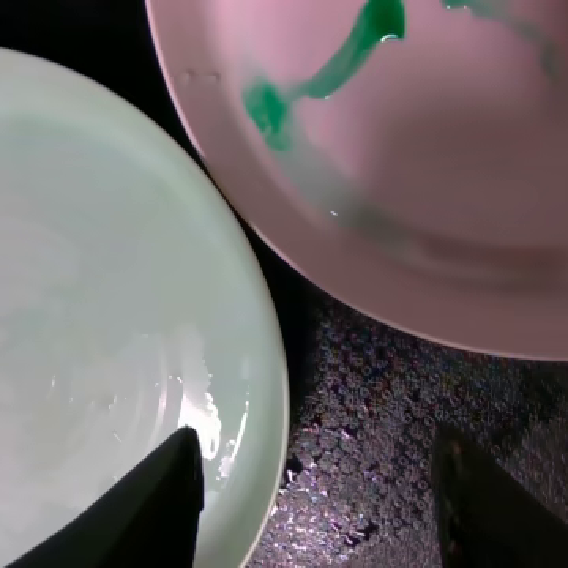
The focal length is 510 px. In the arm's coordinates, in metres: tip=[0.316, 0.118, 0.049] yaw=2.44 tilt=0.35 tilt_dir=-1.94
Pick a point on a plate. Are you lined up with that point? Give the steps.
Plate: at (44, 325)
Going straight down, the gripper lands at: (334, 373)
Offset right in the picture: about -0.095 m
Offset up in the picture: about 0.012 m
Picture right, in the arm's axes = (cos(yaw), sin(yaw)) = (cos(2.44), sin(2.44)) = (-0.764, 0.645)
Picture up, in the arm's axes = (-sin(yaw), cos(yaw)) = (-0.645, -0.764)
Move = offset right * picture right + offset up * picture up = -0.095 * (-0.764, 0.645) + 0.012 * (-0.645, -0.764) = (0.065, -0.070) m
New position = tip + move = (0.316, 0.118) + (0.065, -0.070) = (0.381, 0.048) m
Distance to move = sqrt(0.065^2 + (-0.070)^2) = 0.096 m
Lined up (within 0.02 m)? 0.096 >= 0.02, so no
